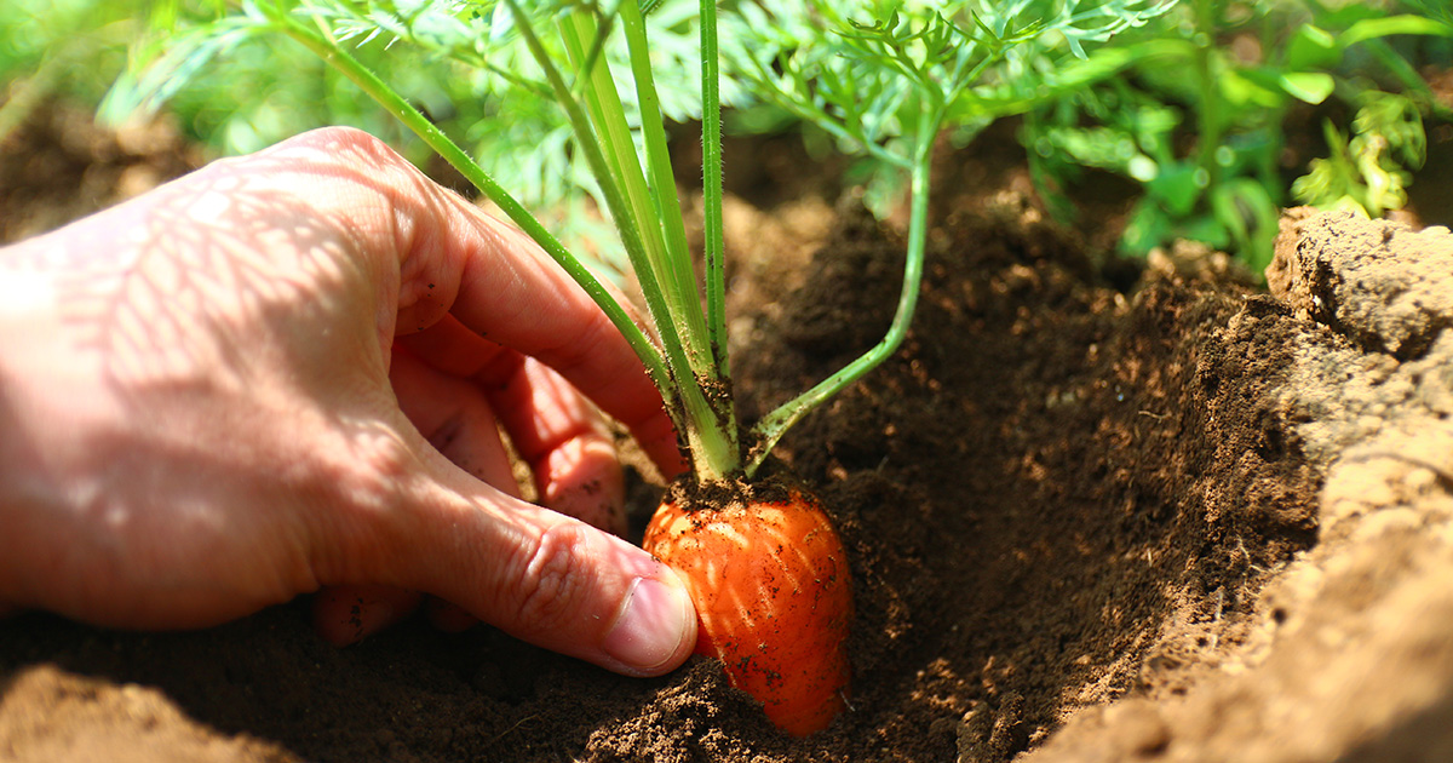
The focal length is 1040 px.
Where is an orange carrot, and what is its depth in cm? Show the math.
Position in the image: (768, 598)
Edges: (714, 509), (831, 718)
Apparent size = √((831 - 714)² + (718 - 509)²) = 240 px
Actual size ≈ 4.4 cm
Depth = focal length · actual size / apparent size = 1040 · 4.4 / 240 = 19.1 cm
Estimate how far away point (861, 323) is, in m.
0.240
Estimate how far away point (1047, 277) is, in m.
0.244
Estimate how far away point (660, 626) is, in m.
0.180
